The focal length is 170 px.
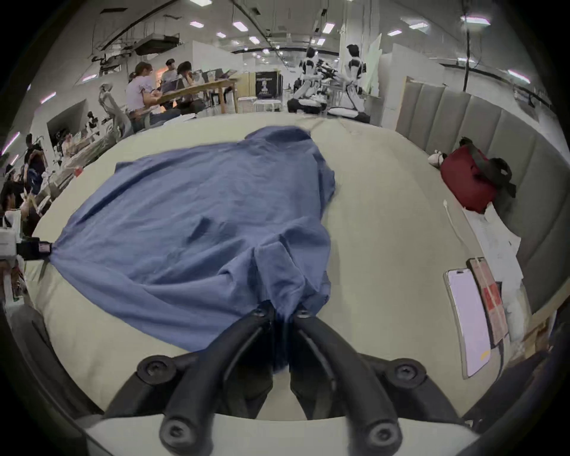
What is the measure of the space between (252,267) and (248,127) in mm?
571

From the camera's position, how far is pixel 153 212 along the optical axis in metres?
0.20

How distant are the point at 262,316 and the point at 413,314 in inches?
6.38

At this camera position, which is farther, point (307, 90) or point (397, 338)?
point (307, 90)

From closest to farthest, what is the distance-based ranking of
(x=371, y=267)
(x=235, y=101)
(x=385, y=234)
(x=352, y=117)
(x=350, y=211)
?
(x=371, y=267) < (x=385, y=234) < (x=350, y=211) < (x=235, y=101) < (x=352, y=117)

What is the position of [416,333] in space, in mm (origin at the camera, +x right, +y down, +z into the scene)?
(136, 108, 116)

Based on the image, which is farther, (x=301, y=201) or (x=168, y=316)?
(x=301, y=201)

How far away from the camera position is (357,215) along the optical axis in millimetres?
230

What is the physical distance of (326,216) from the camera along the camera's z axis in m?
0.22

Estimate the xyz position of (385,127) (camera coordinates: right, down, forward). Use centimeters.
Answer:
(169.6, -169.9, 220.5)

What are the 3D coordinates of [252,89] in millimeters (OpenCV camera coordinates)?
(-1291, -5523, 5176)

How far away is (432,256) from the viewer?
0.18 meters

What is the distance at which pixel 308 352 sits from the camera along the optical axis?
0.06 metres

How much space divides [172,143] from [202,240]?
1.732 feet

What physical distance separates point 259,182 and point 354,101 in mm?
2928

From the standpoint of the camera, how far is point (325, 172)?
279 mm

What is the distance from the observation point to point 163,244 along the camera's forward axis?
0.17 m

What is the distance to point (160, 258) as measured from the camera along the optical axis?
15.2cm

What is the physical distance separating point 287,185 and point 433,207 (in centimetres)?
30.7

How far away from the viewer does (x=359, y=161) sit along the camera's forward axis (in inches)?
14.38

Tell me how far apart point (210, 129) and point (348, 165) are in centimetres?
54.8

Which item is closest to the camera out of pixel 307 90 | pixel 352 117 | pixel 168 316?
pixel 168 316

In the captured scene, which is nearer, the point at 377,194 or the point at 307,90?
the point at 377,194
